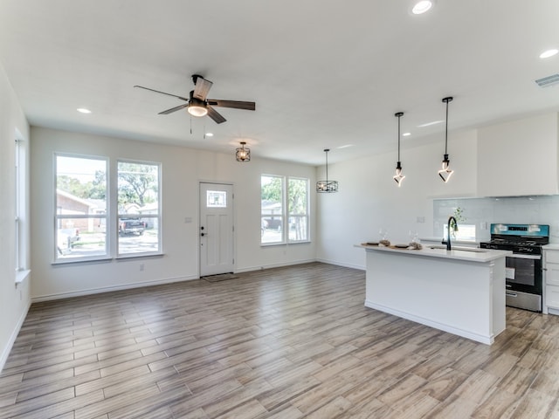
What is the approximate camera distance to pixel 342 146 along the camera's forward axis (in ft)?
19.4

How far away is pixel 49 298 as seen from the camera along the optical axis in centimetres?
474

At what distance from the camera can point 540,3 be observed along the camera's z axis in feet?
6.24

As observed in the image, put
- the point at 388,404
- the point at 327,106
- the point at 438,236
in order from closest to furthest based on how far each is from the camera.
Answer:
the point at 388,404 < the point at 327,106 < the point at 438,236

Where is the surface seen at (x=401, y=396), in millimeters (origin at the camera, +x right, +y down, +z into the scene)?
(946, 1455, 2246)

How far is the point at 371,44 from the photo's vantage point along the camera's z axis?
2355 mm

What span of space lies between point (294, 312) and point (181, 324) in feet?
5.08

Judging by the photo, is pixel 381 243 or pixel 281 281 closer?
pixel 381 243

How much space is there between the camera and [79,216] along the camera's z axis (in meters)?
5.05

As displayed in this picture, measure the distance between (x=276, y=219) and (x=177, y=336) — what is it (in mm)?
4674

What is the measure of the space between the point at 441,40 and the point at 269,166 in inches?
212

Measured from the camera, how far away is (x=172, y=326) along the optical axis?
3.63m

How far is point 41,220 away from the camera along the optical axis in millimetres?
4684

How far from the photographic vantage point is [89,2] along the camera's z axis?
1884mm

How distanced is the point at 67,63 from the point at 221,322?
3.26 metres

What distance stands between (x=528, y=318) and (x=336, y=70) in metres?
4.12

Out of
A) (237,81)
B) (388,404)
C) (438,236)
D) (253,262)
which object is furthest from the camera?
(253,262)

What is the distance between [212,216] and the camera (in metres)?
6.57

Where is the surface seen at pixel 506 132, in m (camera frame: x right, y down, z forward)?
(3.47, -1.18, 4.43)

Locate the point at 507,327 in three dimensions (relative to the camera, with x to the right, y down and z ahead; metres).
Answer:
(2.82, 1.46, 3.57)

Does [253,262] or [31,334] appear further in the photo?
[253,262]

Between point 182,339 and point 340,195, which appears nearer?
point 182,339

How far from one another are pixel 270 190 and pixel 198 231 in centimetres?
221
